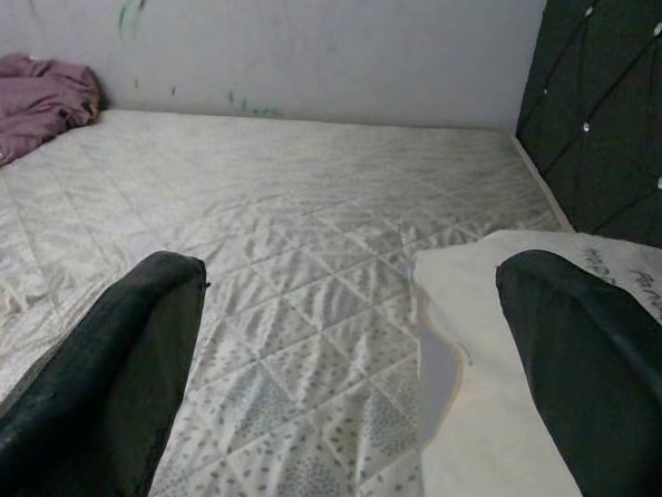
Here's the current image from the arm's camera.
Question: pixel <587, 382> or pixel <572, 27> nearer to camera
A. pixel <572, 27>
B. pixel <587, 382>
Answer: B

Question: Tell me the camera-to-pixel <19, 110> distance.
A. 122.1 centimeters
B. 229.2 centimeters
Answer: A

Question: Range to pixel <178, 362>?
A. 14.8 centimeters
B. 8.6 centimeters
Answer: B

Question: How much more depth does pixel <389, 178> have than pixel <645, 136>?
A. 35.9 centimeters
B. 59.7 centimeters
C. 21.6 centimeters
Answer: A

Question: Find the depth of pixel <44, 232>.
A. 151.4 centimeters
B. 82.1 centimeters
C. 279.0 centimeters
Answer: B

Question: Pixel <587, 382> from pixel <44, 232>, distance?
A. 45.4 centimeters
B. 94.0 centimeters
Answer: B

